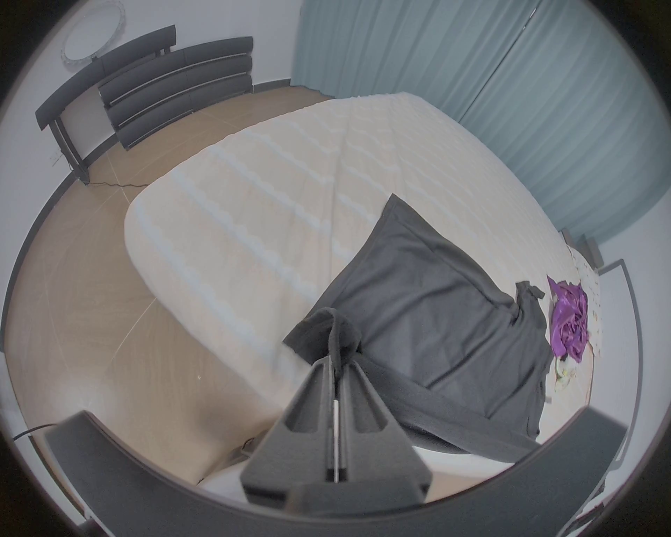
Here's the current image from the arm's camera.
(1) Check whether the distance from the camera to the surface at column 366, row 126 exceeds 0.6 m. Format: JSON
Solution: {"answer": false}
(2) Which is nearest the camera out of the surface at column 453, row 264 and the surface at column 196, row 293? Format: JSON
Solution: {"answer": "surface at column 196, row 293"}
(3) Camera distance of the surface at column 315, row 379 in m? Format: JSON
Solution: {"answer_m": 0.073}
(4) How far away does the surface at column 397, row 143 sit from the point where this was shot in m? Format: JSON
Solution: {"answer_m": 0.386}
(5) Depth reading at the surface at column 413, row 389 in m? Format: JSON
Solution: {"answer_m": 0.165}
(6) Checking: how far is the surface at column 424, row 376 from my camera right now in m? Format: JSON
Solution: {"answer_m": 0.184}
